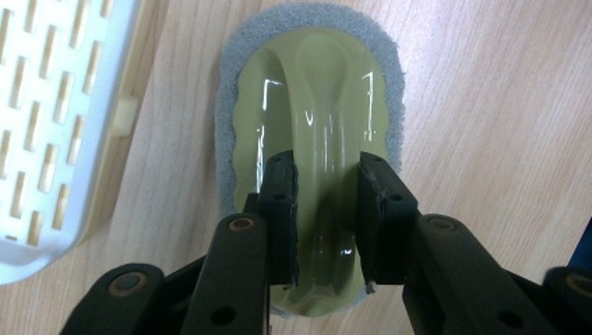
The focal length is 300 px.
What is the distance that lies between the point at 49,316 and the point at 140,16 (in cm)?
16.2

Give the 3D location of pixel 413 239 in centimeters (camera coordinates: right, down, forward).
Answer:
(2.9, 1.7, 7.4)

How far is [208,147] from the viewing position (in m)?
0.147

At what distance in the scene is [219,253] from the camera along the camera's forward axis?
0.209ft

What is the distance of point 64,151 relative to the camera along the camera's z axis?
5.17 inches

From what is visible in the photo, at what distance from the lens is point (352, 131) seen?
0.095m

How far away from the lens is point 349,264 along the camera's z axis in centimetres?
9.7

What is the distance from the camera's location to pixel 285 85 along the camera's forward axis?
9.9 cm

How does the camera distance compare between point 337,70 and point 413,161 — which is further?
point 413,161

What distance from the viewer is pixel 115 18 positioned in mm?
121

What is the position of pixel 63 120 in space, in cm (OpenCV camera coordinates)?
(-10.0, -2.0, 12.9)

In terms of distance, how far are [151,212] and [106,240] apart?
2.8cm

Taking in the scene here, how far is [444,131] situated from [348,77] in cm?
8.1

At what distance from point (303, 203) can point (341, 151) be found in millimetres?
20

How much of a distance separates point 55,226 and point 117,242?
0.028 metres

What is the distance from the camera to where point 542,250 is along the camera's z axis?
0.166m

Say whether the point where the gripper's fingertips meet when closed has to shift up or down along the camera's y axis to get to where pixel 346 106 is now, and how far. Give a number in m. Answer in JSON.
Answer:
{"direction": "up", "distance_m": 0.027}

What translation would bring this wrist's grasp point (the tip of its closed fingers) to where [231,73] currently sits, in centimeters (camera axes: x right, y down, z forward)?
(-3.4, -4.3, 0.2)

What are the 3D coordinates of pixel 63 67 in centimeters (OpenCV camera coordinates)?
(-9.7, -4.2, 12.5)

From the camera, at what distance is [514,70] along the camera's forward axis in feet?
0.481

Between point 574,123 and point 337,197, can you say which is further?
point 574,123

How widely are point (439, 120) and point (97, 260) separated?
0.619ft

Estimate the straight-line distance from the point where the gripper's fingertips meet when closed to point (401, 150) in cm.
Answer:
6.0

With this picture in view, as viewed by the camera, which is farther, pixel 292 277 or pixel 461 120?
pixel 461 120

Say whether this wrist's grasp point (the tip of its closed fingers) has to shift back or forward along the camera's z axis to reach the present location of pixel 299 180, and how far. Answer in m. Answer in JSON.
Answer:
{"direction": "back", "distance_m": 0.020}
